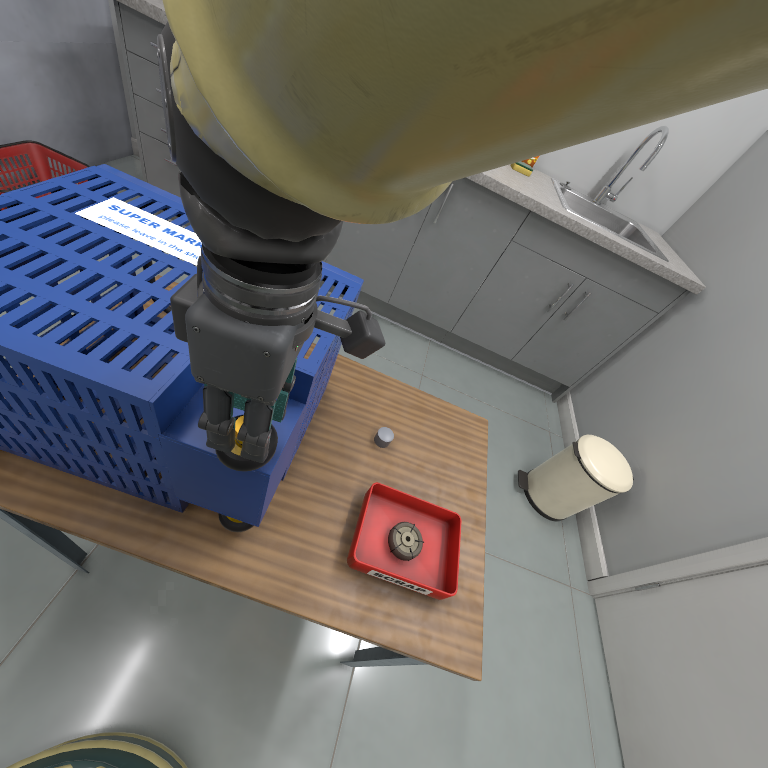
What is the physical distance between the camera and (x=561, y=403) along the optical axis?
206.6 cm

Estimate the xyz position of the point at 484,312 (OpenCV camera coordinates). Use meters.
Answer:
(0.534, -0.380, 1.791)

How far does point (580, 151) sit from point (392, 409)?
183.2 centimetres

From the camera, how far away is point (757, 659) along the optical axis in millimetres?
867

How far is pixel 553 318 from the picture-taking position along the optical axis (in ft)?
5.655

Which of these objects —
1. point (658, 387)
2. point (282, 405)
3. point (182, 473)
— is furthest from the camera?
point (658, 387)

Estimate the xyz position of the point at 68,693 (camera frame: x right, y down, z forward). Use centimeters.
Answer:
(-72.0, 70.6, 76.9)

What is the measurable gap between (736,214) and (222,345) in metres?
2.191

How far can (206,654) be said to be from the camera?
88.4 cm

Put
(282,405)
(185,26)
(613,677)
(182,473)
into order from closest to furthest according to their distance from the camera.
1. (185,26)
2. (282,405)
3. (182,473)
4. (613,677)

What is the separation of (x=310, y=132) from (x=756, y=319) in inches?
70.13

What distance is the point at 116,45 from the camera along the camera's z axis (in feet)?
6.070

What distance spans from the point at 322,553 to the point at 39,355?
41.8 cm

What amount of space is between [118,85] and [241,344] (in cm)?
285.8

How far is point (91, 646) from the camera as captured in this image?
82.5cm

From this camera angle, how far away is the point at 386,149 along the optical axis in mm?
60

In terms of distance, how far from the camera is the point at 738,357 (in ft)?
3.986

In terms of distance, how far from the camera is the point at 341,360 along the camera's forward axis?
787 mm

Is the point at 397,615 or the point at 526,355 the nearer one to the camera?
the point at 397,615

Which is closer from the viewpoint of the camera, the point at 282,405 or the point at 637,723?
the point at 282,405

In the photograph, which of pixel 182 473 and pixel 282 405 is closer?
pixel 282 405

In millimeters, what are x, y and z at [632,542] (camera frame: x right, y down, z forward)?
(960, 612, 1302)

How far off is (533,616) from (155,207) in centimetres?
159.3
